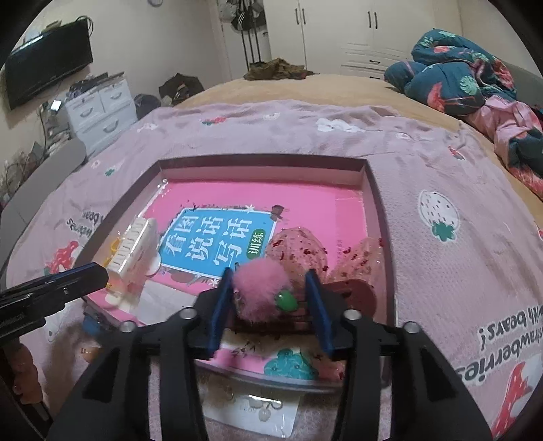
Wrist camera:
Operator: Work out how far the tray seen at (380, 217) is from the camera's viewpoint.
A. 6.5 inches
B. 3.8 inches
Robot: A. 6.5 inches
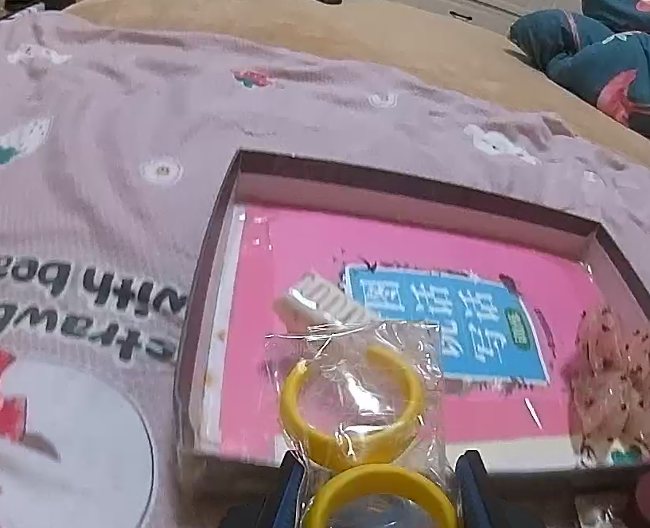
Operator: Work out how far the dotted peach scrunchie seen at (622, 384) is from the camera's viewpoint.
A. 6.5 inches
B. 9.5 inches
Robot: B. 9.5 inches
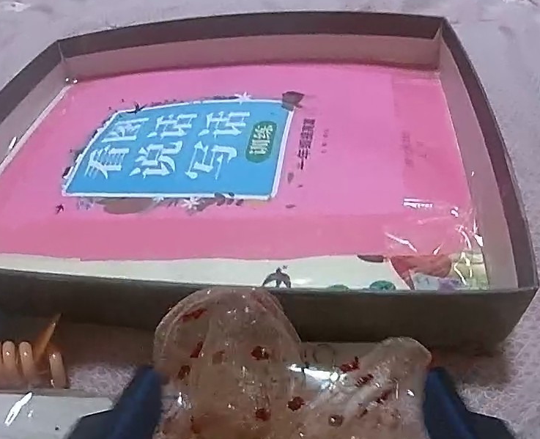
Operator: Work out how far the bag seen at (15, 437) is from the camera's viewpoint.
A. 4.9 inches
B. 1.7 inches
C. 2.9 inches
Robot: A. 4.9 inches
